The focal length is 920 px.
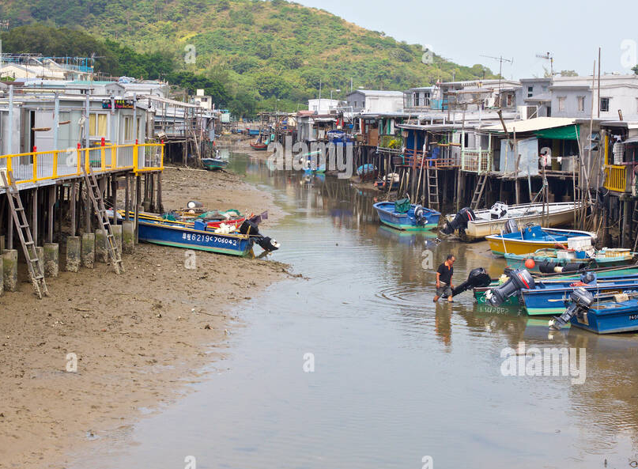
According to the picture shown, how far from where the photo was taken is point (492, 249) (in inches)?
1350

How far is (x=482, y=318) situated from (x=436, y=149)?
1193 inches

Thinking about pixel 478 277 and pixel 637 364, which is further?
pixel 478 277

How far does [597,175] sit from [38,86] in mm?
22961

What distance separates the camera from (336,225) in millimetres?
42407

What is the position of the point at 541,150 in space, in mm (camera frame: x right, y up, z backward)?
(10807, 4084, -44692)

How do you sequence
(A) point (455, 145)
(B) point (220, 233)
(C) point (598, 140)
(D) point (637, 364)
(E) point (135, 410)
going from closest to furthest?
1. (E) point (135, 410)
2. (D) point (637, 364)
3. (B) point (220, 233)
4. (C) point (598, 140)
5. (A) point (455, 145)

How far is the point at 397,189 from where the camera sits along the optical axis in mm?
56858

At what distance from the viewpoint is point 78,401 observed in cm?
1551

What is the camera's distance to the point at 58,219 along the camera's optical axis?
91.2 ft

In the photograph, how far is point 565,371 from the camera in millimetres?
19476

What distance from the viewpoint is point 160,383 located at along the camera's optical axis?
669 inches

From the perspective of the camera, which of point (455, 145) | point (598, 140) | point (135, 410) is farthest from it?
point (455, 145)

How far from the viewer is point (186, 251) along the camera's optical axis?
98.6ft

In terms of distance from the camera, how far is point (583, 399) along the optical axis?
17.6 m

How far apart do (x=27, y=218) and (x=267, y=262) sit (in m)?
8.52

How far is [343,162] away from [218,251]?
44716mm

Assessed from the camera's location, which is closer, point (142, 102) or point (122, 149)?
point (122, 149)

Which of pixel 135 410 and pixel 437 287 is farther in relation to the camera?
pixel 437 287

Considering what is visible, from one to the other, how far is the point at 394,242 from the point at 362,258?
4.55m

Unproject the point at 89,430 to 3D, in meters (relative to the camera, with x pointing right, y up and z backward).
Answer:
(-3.57, -3.05, -14.43)

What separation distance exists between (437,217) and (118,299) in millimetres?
21522

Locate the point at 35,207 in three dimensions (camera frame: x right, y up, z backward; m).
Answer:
(-7.17, 0.68, -23.22)
